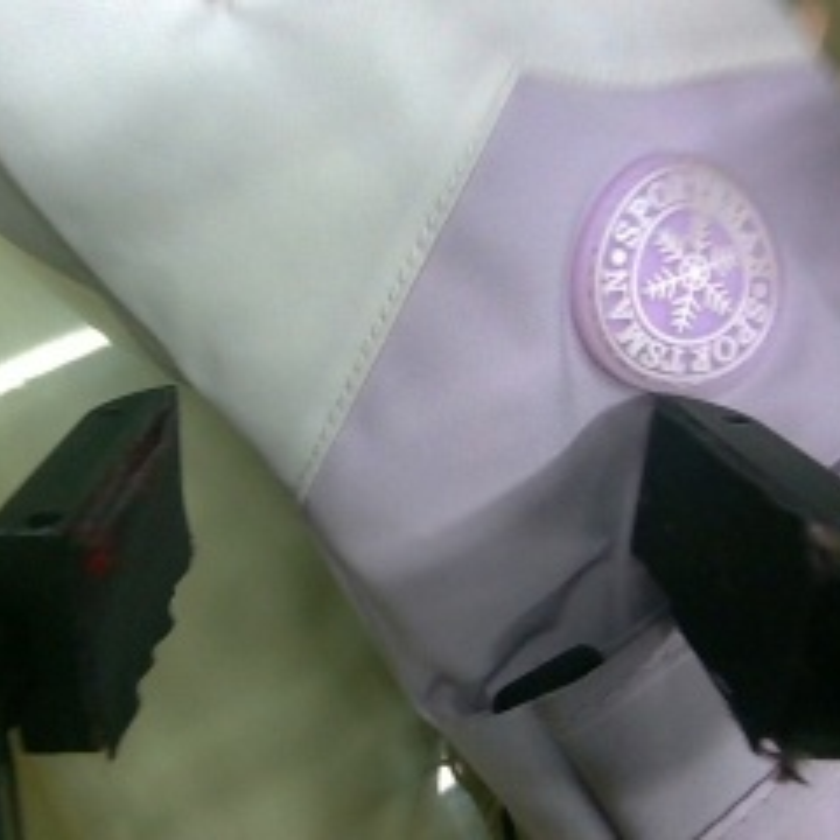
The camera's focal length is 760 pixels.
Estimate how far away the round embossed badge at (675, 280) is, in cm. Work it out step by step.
True size ≈ 2.5 cm
Edges: (675, 159), (675, 386)
Apparent size = 386 − 159 = 227 px
Distance = focal length × true size ÷ apparent size = 760 × 2.5 ÷ 227 = 8.4 cm
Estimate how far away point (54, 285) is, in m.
0.165
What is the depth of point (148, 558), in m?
0.079
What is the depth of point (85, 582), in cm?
6.5
